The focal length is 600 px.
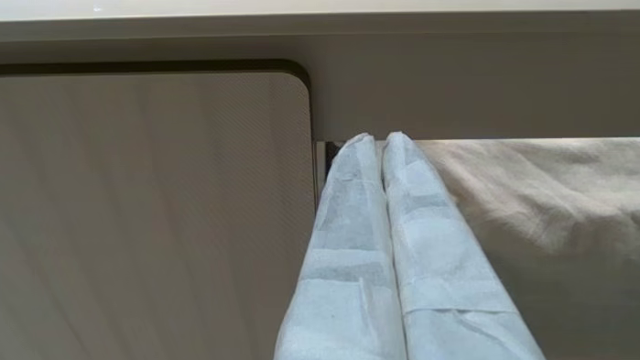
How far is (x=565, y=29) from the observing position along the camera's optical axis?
0.363 m

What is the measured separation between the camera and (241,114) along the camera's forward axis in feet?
1.305

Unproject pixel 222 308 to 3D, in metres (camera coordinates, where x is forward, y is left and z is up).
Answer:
(0.549, 0.090, -0.118)

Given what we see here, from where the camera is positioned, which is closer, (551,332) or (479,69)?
(479,69)

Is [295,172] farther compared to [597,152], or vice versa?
[597,152]

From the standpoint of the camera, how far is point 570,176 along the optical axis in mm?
686

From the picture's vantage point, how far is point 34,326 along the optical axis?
575 mm

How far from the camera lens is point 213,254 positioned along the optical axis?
497 mm

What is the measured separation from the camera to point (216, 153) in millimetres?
421

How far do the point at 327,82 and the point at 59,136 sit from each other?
0.188 meters

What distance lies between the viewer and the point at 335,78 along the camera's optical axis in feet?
1.289

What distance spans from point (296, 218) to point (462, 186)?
27.4cm

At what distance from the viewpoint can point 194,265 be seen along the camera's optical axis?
507 millimetres

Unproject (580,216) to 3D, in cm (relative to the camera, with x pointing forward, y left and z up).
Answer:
(66.5, -29.4, -4.1)

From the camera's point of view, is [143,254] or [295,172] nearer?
[295,172]

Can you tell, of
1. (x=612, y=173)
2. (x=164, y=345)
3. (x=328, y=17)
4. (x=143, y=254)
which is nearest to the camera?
(x=328, y=17)

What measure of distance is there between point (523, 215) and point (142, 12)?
0.478m

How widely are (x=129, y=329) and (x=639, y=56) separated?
48.8 cm

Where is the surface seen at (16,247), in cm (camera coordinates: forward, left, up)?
(49.6, 25.1, -5.6)

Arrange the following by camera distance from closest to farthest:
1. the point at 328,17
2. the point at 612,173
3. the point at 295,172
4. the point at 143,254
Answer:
the point at 328,17
the point at 295,172
the point at 143,254
the point at 612,173

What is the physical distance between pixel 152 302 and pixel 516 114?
1.167 feet

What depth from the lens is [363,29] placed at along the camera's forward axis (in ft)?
1.195

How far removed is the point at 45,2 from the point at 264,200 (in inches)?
7.74
